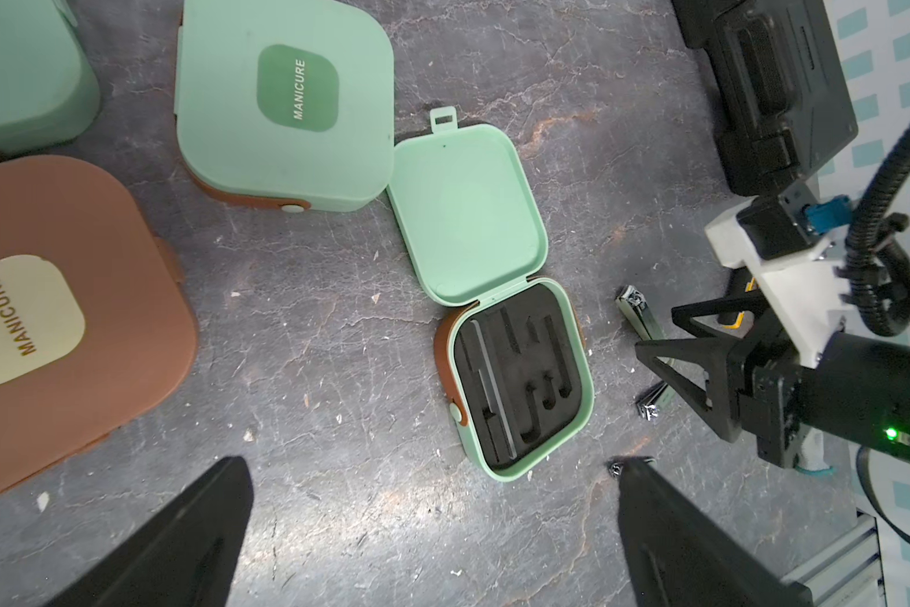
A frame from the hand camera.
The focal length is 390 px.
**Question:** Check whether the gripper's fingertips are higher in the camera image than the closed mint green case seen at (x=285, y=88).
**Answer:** No.

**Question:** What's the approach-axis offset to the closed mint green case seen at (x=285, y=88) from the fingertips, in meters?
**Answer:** 0.153 m.

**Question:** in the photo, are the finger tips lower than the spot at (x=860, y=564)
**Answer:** No.

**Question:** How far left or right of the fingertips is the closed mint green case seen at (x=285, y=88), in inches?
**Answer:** 2.9 in left.

